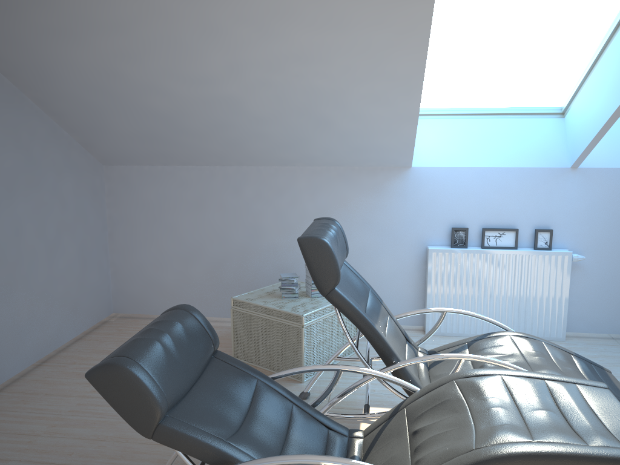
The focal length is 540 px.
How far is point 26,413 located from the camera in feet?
11.4

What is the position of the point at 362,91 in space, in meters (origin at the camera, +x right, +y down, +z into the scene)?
(0.36, -0.96, 3.67)

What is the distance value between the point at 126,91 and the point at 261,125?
1.01m

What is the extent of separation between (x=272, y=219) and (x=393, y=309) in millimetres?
1399

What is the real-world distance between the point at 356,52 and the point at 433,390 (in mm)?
2021

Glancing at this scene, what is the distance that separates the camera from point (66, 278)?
4.56m

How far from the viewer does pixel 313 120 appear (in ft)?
13.4

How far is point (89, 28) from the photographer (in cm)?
321

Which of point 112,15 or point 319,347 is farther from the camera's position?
point 319,347

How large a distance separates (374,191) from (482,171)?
945 mm

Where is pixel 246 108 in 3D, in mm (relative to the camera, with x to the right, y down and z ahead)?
(-468, -916, 3971)

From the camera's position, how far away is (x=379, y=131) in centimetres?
417

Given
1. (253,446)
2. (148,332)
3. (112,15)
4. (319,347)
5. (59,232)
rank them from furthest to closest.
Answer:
(59,232) > (319,347) > (112,15) > (148,332) > (253,446)

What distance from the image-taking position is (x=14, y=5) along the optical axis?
3.05 metres

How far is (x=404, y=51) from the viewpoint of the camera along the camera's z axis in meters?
3.23

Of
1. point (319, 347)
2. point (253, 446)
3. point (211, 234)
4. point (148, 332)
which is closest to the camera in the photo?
point (253, 446)

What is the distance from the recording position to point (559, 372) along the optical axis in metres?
2.83

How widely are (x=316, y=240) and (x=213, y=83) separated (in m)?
1.60

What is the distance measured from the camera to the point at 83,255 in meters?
4.80

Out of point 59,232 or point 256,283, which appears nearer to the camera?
point 59,232

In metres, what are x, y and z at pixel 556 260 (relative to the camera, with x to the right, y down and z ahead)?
(2.10, 0.24, 4.58)

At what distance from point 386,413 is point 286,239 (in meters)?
2.66

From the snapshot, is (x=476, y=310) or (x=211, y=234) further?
(x=211, y=234)
